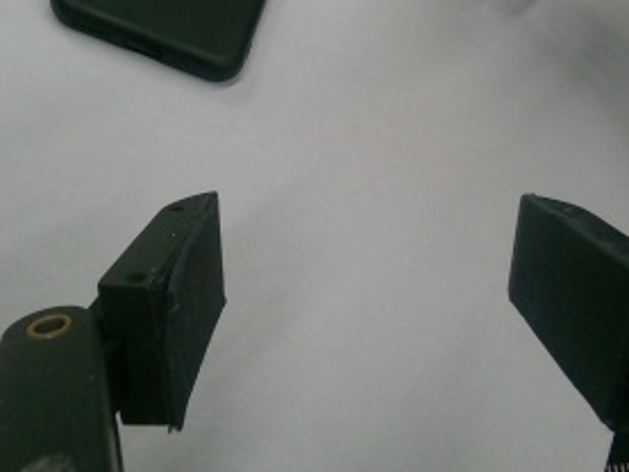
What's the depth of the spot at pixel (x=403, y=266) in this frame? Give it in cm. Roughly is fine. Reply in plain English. It's roughly 19 centimetres from the lens.
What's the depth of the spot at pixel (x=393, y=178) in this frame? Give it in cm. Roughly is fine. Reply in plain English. It's roughly 22 centimetres from the lens.
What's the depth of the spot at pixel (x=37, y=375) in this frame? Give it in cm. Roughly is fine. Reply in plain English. It's roughly 6 centimetres from the lens.
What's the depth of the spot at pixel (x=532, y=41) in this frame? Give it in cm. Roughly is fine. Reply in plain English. It's roughly 32 centimetres from the lens.
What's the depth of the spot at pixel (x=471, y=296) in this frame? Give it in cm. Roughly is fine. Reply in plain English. It's roughly 20 centimetres from the lens.
